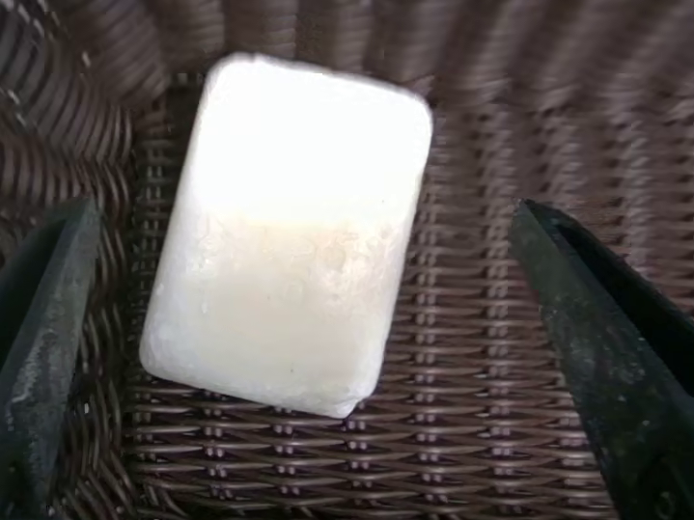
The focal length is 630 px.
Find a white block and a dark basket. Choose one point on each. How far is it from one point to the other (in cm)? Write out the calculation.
White block: pixel (285, 235), depth ≈ 15.5 cm
Dark basket: pixel (608, 80), depth ≈ 18.1 cm
Offset across the image ≈ 10.6 cm
Depth offset = 18.1 - 15.5 = 2.6 cm
Total distance = √(offset across the image² + depth offset²) = √(10.6² + 2.6²) = 10.9 cm
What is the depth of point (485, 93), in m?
0.19
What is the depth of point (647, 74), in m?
0.18
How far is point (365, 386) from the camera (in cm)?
15.4
